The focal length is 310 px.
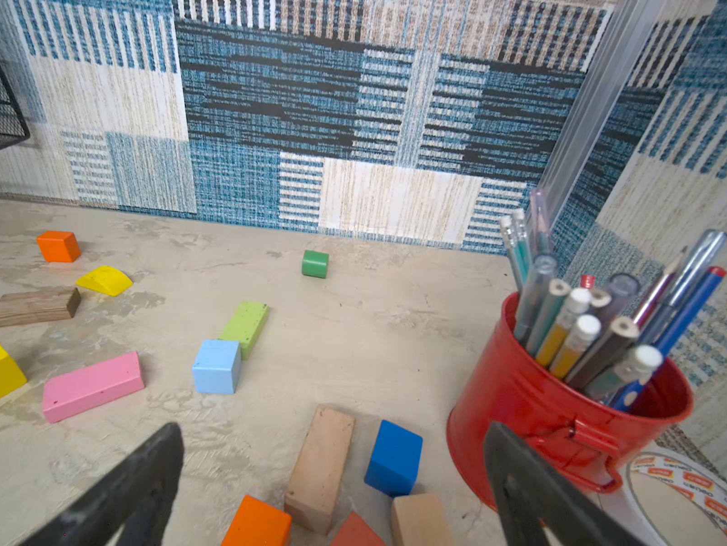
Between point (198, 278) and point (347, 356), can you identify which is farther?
point (198, 278)

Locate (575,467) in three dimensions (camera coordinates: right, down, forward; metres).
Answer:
(0.112, 0.097, 0.177)

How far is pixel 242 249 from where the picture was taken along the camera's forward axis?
0.426m

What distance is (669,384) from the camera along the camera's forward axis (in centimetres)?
18.5

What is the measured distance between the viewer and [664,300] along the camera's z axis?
189 millimetres

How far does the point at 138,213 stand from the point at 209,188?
140 mm

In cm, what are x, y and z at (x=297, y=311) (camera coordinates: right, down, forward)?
(-7.7, 4.1, 34.4)

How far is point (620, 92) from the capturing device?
1.369ft

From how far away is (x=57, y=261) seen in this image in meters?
0.338

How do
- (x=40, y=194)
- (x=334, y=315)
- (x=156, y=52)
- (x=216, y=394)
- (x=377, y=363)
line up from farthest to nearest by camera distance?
(x=40, y=194) > (x=156, y=52) > (x=334, y=315) > (x=377, y=363) > (x=216, y=394)

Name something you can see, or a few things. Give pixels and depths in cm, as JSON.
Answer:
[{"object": "red pencil cup", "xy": [565, 415], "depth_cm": 16.6}, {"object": "tan bar", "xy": [318, 465], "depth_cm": 19.1}, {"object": "blue cube", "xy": [395, 456], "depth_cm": 20.5}, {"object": "orange block", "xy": [256, 522], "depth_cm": 16.2}]

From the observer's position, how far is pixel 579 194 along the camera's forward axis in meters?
0.465

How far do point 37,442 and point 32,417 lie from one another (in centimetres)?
2.3

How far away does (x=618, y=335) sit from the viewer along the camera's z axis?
0.116 m

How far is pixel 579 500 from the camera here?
7.0 centimetres

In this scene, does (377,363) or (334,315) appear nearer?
(377,363)

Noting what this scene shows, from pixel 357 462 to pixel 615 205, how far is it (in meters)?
0.413

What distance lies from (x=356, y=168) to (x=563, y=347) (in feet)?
1.346
